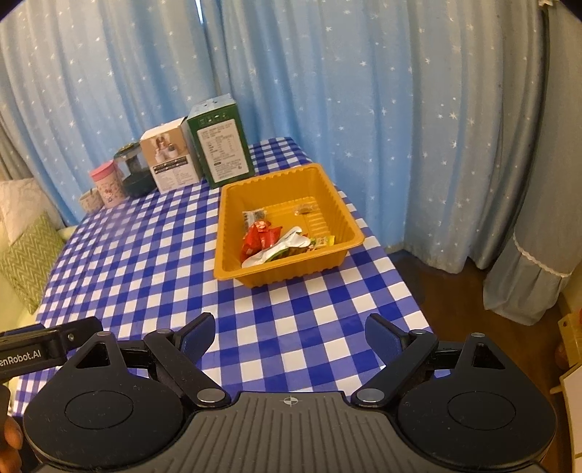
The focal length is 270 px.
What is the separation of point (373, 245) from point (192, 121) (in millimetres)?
484

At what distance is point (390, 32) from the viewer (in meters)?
0.636

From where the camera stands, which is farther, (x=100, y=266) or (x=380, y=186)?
(x=380, y=186)

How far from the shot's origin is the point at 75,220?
4.001ft

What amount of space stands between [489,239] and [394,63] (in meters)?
0.910

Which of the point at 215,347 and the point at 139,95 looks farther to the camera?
the point at 139,95

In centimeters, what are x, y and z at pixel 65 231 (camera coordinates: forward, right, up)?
(113.3, -125.1, 11.5)

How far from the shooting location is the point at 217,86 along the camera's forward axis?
0.784 m

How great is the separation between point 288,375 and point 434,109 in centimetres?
94.5

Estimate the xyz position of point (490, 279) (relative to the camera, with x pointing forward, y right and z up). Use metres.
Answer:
(1.070, 0.982, -0.138)

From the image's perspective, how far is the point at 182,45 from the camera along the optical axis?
61.8cm

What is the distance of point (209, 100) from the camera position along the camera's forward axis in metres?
0.655

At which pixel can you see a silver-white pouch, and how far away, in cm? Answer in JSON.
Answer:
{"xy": [280, 247], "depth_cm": 42.0}

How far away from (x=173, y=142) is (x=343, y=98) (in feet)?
1.874

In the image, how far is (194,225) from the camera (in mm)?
575

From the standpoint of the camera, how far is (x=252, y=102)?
807mm

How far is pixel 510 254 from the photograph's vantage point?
2.930ft

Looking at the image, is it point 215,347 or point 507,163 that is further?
point 507,163
